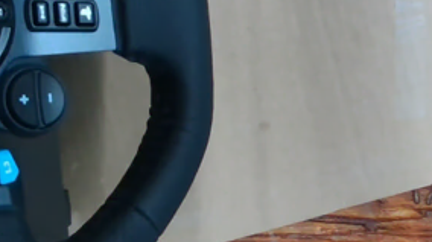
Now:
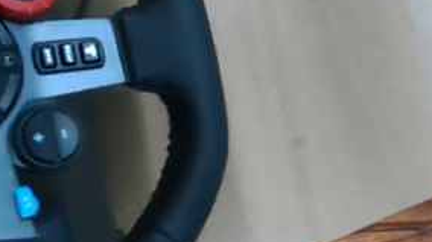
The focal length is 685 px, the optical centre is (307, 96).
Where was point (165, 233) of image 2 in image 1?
[141, 213]
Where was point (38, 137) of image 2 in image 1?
[24, 99]
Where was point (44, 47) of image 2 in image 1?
[39, 3]
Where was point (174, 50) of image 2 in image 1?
[170, 24]
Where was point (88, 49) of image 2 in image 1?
[84, 11]
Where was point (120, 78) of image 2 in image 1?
[112, 45]
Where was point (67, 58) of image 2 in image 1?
[61, 17]
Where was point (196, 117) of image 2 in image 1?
[183, 96]
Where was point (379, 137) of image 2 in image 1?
[344, 131]
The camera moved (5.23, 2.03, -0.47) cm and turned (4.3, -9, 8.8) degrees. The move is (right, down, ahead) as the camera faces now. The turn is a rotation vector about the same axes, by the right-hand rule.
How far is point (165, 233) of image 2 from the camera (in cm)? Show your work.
In image 1: (141, 213)
Lens distortion: small
With the camera's turn undone = (141, 213) rotated by (-4.3, 9, -8.8) degrees = (273, 279)
Shift in x = 273 - 165 = 108 px
Pixels from centre = 273 - 307 = -34 px
Depth = (focal length · move right - pixels from centre · move ahead) / shift = (685 · 5.23 - (-34) · (-0.47)) / 108 = (3582.55 - 15.98) / 108 = 3566.57 / 108 = 33.0 cm
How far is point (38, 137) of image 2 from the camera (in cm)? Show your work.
In image 1: (24, 99)
Lens distortion: small
With the camera's turn undone = (24, 99) rotated by (-4.3, 9, -8.8) degrees = (149, 182)
Shift in x = 149 - 38 = 111 px
Pixels from centre = 149 - 307 = -158 px
Depth = (focal length · move right - pixels from centre · move ahead) / shift = (685 · 5.23 - (-158) · (-0.47)) / 111 = (3582.55 - 74.26) / 111 = 3508.29 / 111 = 31.6 cm
